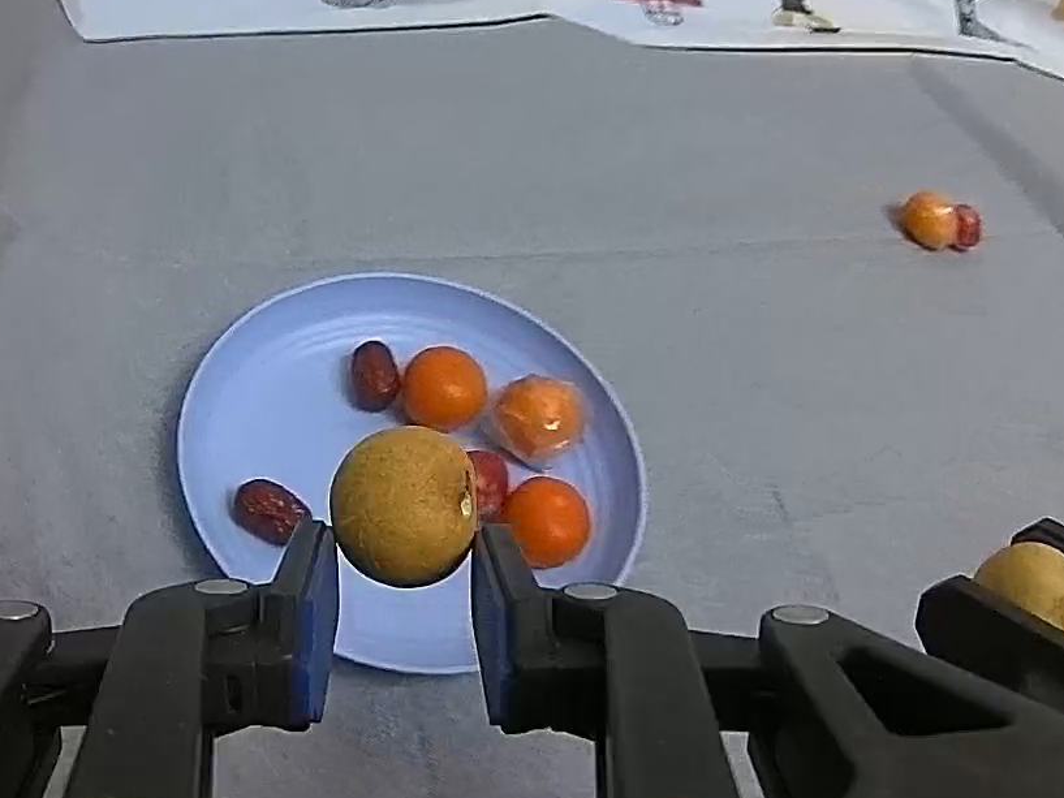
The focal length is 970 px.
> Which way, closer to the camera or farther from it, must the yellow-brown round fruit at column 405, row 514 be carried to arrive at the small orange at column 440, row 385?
farther
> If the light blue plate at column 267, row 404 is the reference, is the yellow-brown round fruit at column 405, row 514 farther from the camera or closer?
closer
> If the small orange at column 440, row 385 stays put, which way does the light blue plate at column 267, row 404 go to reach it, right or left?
right
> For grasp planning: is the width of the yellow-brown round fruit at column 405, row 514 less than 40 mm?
yes
